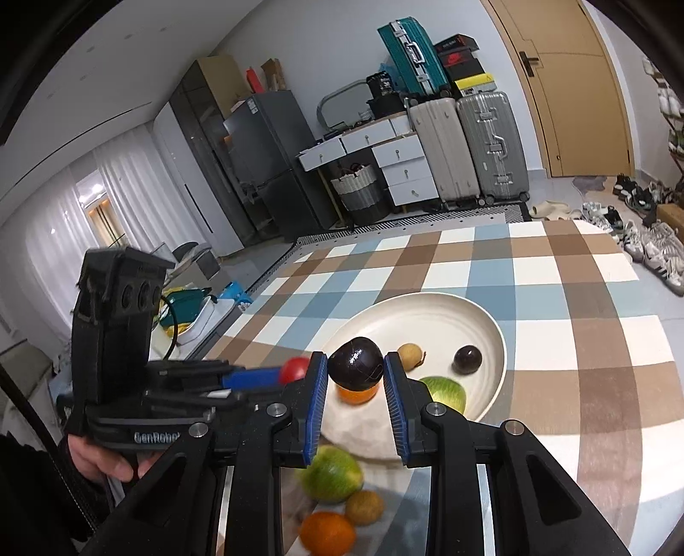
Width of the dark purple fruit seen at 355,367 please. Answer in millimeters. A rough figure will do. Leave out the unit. 27
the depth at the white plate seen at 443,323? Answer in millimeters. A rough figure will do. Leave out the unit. 290
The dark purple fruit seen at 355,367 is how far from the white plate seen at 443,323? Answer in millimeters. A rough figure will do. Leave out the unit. 195
